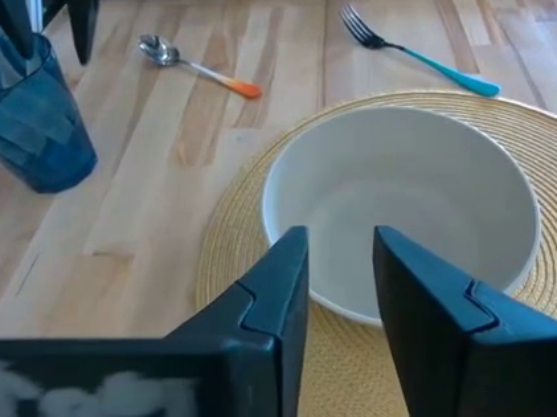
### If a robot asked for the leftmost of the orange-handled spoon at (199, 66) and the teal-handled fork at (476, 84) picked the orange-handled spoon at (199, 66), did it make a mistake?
No

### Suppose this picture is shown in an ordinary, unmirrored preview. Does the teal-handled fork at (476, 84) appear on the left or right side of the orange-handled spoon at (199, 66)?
Right

